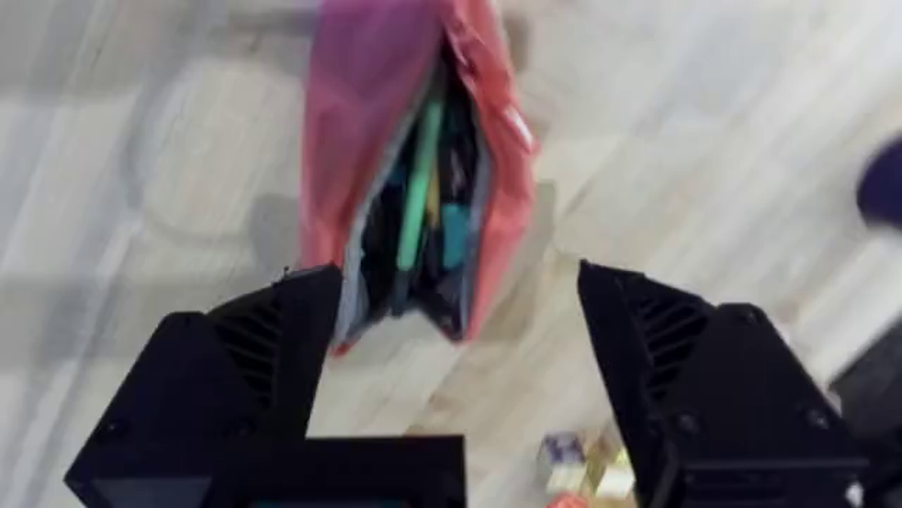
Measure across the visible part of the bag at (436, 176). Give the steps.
Physical size ≈ 11.4 cm
Edge pixels: (302, 176), (530, 176)
Size in pixels = 530 - 302 = 228 px
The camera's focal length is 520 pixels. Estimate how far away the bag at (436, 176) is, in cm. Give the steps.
Distance from the camera = focal length · physical size / size in pixels = 520 · 11.4 / 228 = 26.0 cm
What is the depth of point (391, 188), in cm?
27.7
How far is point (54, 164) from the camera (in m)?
0.28
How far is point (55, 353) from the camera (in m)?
0.33
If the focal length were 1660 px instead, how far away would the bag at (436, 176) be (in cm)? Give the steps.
Distance from the camera = focal length · physical size / size in pixels = 1660 · 11.4 / 228 = 83.0 cm
